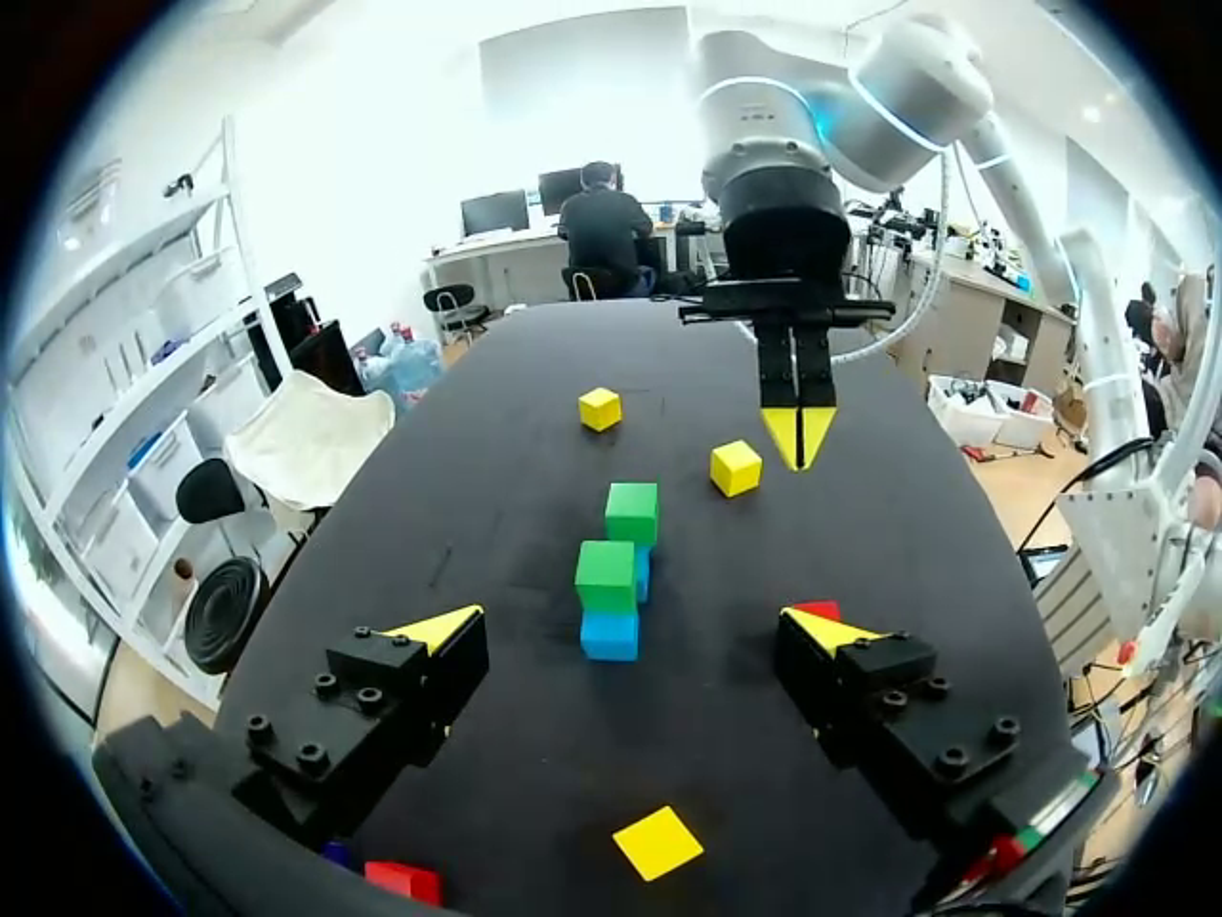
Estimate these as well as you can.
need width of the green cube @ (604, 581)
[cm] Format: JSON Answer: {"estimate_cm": 3.2}
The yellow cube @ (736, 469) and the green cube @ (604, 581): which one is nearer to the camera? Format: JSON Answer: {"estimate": "green cube"}
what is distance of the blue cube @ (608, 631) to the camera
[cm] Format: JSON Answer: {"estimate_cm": 21.2}
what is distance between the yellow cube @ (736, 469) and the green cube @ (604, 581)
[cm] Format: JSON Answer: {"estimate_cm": 15.2}
